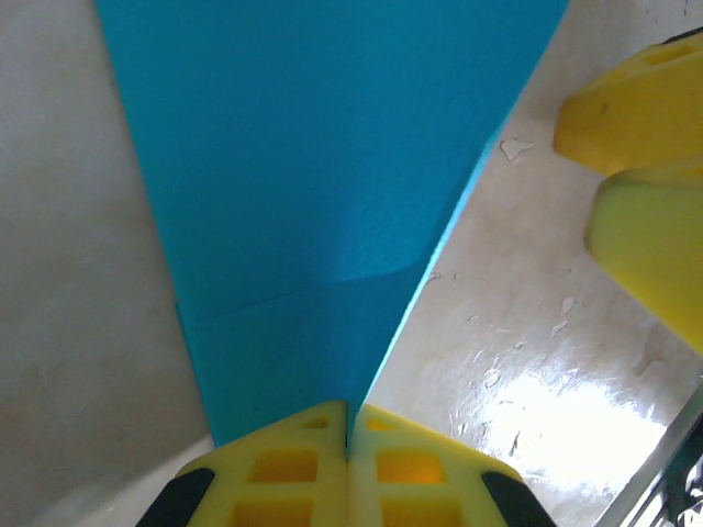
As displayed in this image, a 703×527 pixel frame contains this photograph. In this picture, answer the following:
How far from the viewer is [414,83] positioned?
4.21 inches

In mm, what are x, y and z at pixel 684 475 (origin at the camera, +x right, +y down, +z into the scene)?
(224, 137, 281)

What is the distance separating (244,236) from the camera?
0.09 m

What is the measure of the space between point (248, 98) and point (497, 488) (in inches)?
3.19

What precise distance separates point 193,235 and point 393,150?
5.3cm

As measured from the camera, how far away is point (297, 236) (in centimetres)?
10.0

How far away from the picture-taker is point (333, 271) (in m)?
0.11

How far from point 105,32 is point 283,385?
0.262 feet

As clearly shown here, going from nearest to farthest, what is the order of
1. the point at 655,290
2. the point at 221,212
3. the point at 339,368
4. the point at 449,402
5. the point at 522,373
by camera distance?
the point at 655,290
the point at 221,212
the point at 339,368
the point at 449,402
the point at 522,373

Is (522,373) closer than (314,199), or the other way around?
(314,199)

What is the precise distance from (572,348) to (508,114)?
0.350ft

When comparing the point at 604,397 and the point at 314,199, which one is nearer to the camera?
the point at 314,199

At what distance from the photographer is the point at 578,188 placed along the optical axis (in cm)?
15.9

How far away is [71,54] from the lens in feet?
0.23

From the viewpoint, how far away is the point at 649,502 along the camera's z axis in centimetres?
27.2

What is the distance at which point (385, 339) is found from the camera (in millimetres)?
116

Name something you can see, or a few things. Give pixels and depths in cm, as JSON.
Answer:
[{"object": "paper", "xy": [331, 165], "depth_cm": 10.0}]

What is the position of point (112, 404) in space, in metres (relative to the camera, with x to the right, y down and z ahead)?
(-0.046, 0.027, 0.086)
